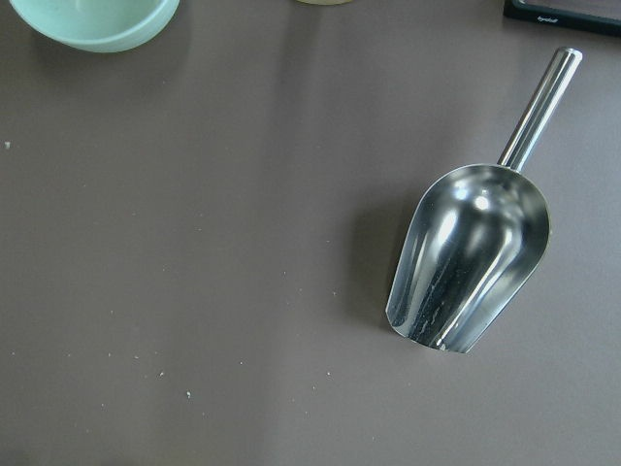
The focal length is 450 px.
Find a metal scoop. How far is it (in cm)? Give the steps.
Position in the image: (479, 227)
Edges: (423, 344), (571, 49)
Size in pixels = sqrt((571 - 423)^2 + (344 - 49)^2) = 330 px
Physical size ≈ 23.6 cm
Distance from the camera = focal length * physical size / size in pixels = 450 * 23.6 / 330 = 32.2 cm
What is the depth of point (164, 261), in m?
0.366
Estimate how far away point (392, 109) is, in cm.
36.9
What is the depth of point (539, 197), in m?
0.313
